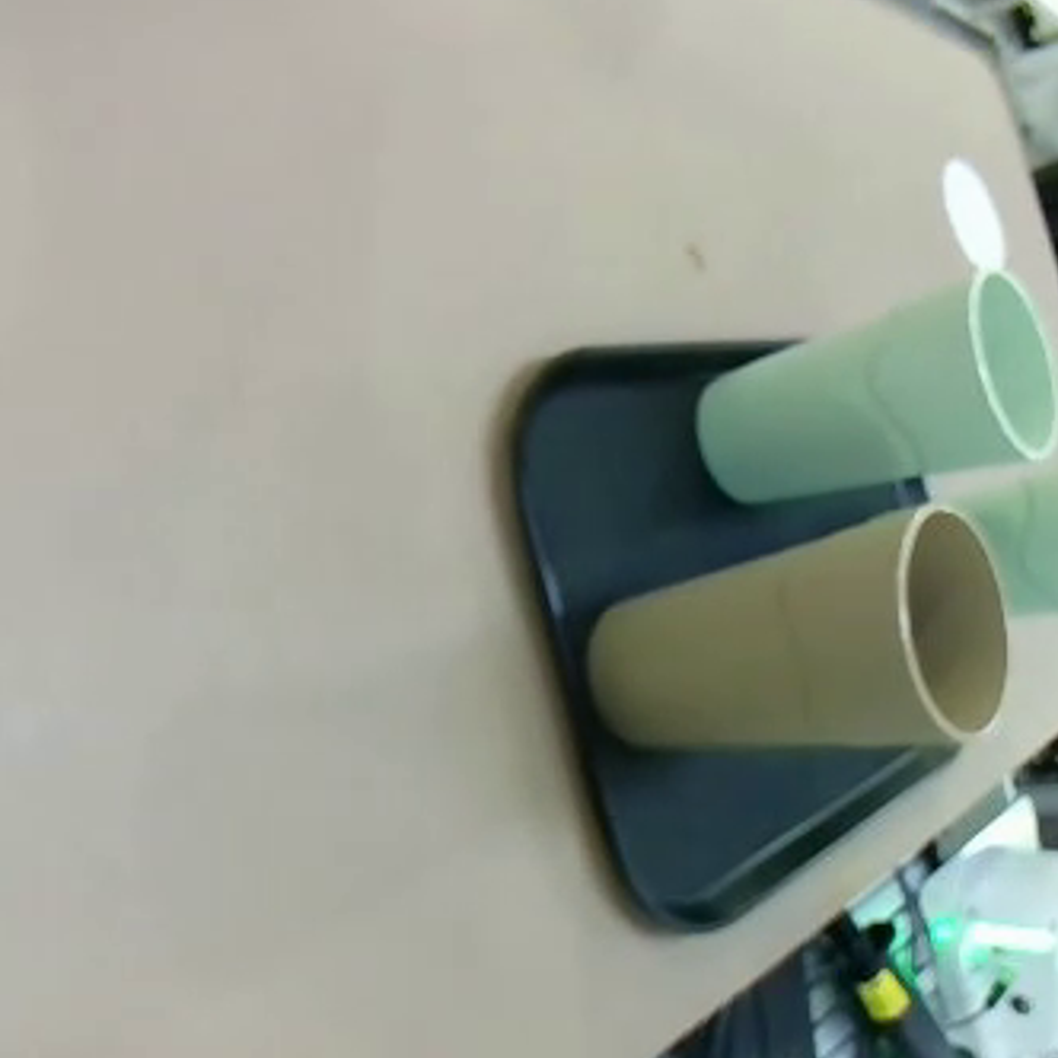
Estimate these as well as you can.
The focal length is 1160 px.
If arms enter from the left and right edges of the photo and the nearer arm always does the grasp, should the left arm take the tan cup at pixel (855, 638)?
no
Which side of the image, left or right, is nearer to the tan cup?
right
